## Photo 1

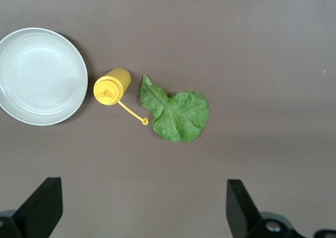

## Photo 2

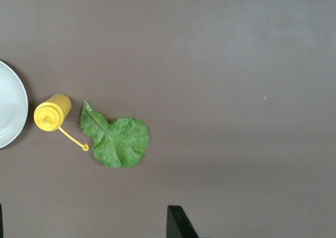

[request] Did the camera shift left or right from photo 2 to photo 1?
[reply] left
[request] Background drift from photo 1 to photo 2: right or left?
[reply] left
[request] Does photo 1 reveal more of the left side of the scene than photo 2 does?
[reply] yes
